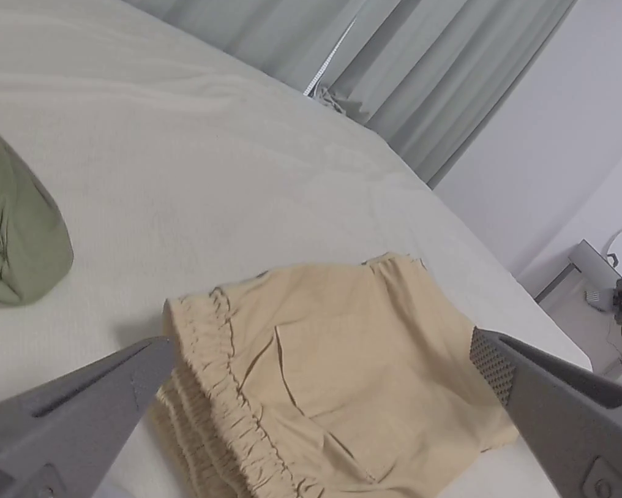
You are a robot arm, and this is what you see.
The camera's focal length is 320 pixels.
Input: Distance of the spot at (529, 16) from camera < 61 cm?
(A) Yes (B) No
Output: B
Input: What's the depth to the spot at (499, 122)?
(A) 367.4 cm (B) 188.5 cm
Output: B
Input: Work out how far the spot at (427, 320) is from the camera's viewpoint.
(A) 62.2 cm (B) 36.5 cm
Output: B
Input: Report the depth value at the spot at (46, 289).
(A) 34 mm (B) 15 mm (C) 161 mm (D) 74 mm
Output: C
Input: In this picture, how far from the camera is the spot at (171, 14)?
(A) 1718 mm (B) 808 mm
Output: B
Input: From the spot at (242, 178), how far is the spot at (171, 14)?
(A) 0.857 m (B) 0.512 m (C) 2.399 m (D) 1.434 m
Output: A
